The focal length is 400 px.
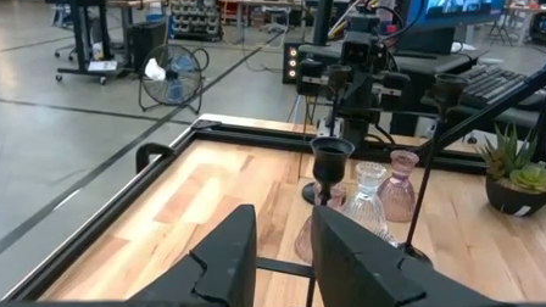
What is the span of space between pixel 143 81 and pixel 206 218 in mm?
3125

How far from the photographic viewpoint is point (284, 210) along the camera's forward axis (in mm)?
584

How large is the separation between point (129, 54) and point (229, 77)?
3.390ft

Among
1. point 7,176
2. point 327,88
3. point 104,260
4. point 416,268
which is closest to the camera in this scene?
point 416,268

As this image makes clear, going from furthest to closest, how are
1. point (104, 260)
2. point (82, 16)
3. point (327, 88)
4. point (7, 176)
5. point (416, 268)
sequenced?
point (82, 16)
point (7, 176)
point (327, 88)
point (104, 260)
point (416, 268)

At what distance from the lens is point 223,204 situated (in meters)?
0.596

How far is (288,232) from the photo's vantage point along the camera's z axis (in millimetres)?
540

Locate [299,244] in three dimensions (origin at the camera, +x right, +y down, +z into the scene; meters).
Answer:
(0.031, 0.109, 0.479)

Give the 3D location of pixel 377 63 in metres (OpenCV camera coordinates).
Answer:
(0.162, -0.141, 0.629)

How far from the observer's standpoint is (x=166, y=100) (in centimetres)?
323.6

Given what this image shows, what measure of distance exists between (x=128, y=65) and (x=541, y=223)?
3.895 meters

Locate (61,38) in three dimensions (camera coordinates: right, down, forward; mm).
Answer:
(-2668, -1451, 4778)

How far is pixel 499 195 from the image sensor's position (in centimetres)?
56.6

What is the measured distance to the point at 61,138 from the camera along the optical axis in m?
2.573

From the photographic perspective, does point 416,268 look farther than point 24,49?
No

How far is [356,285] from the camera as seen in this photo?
75 millimetres

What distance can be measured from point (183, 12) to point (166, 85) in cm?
144.3

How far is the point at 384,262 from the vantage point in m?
0.073

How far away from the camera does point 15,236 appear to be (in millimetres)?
1721

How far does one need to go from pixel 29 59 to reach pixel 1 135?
195.8 cm

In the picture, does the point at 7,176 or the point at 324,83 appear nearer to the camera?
the point at 324,83

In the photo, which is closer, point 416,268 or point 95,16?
point 416,268

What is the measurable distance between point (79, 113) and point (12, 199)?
110.0 centimetres
